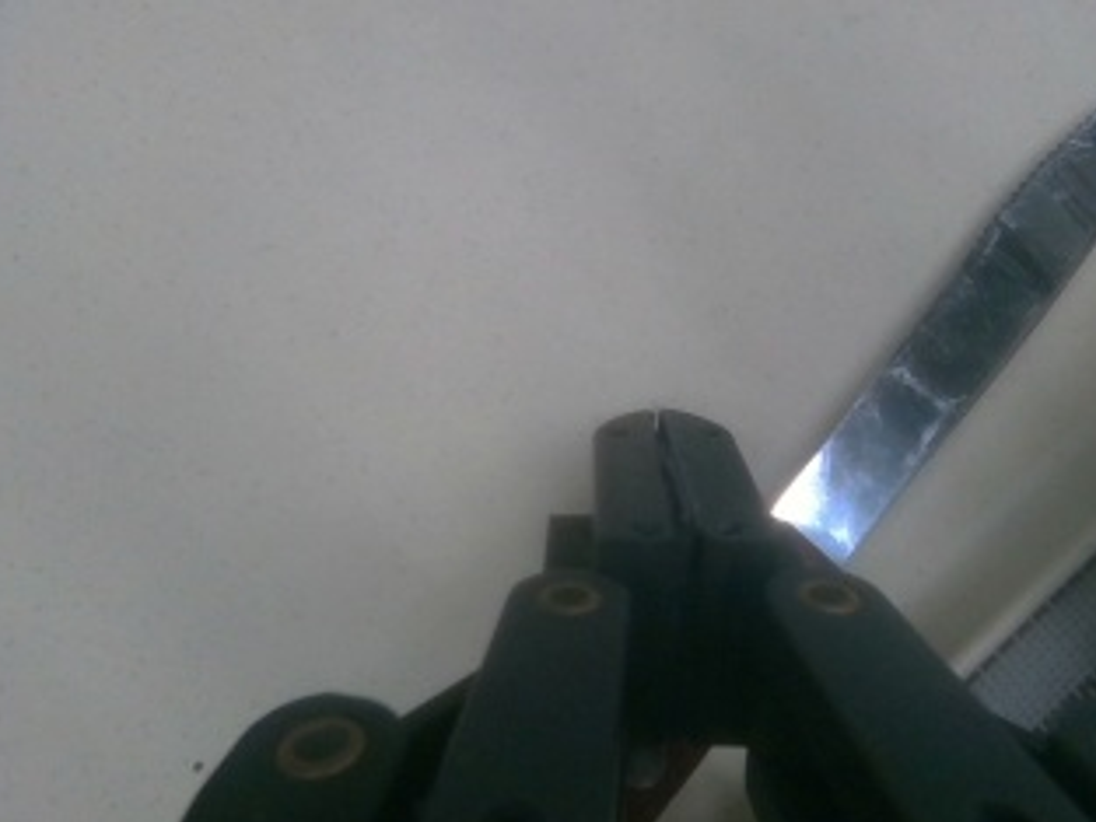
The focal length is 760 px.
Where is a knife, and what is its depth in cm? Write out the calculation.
Pixel: (1038, 236)
Edges: (961, 265), (1033, 320)
Span in pixels = √((1033 − 961)² + (320 − 265)²) = 91 px
Physical span ≈ 1.5 cm
Depth = focal length × physical span / span in pixels = 760 × 1.5 / 91 = 12.5 cm
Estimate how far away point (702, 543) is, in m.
0.076
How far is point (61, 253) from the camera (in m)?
0.115
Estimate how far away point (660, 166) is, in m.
0.123
